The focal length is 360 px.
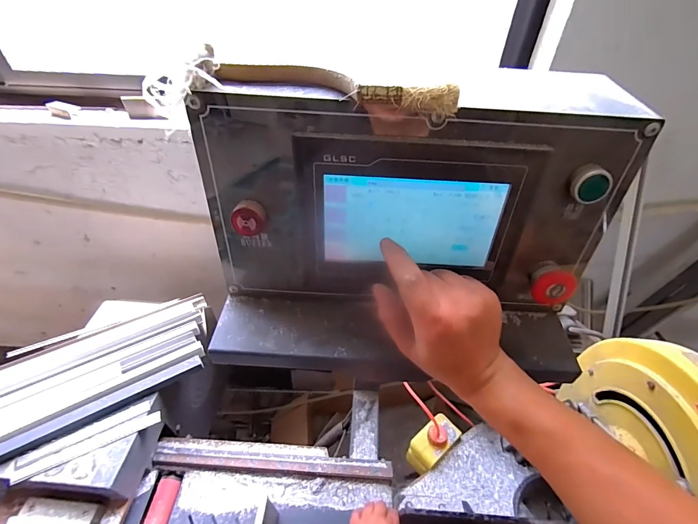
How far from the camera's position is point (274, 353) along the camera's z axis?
337 mm

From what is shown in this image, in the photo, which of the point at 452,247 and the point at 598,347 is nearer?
the point at 452,247

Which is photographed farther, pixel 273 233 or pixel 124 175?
pixel 124 175

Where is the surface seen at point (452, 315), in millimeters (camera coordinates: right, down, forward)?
(79, 41, 268)

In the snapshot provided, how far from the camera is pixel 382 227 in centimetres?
31.8

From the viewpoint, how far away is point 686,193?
776 millimetres

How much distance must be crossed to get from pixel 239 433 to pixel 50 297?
0.779 metres

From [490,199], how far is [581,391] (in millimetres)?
413

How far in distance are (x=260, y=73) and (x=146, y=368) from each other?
66.6cm

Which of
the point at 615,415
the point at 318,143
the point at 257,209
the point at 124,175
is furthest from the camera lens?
the point at 124,175

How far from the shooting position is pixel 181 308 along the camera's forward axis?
83.1cm

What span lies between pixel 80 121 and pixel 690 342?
1812 millimetres

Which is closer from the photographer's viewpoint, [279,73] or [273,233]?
[279,73]

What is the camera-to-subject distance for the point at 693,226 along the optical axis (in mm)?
796

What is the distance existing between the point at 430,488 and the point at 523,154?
660 mm

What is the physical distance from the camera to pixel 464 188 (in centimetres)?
29.5

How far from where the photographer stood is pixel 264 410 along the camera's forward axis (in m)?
1.517

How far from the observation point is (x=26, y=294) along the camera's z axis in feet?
3.850

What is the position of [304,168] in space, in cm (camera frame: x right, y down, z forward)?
(-3.5, -7.6, 28.8)

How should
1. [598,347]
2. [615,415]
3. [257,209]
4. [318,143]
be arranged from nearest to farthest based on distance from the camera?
[318,143]
[257,209]
[615,415]
[598,347]

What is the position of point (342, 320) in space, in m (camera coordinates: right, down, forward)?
(-0.007, 0.060, 0.367)

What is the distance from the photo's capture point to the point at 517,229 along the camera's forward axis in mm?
312

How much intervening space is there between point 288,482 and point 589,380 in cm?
56.1
